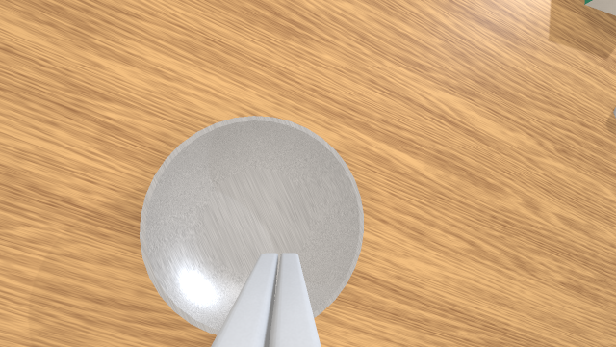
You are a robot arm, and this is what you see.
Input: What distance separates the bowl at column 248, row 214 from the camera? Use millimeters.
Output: 199 millimeters
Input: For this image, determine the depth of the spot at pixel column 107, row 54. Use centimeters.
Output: 19.0 centimeters
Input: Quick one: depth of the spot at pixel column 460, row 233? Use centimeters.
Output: 24.0 centimeters
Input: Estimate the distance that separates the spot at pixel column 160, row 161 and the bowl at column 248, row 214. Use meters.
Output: 0.068 meters
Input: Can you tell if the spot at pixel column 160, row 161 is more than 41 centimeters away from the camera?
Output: No
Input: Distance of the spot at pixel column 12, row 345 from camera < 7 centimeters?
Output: No
